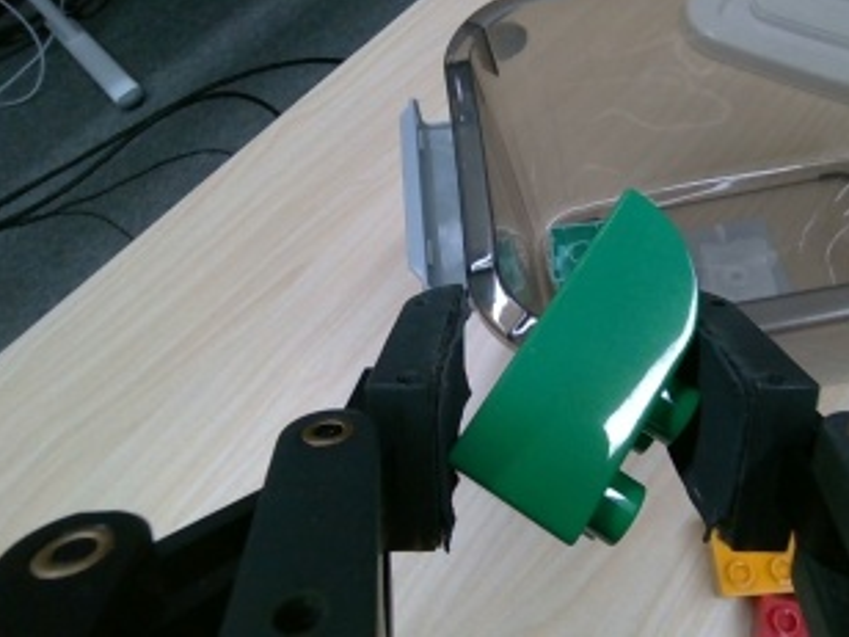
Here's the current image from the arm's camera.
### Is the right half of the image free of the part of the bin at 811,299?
no

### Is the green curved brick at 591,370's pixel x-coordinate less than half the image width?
no

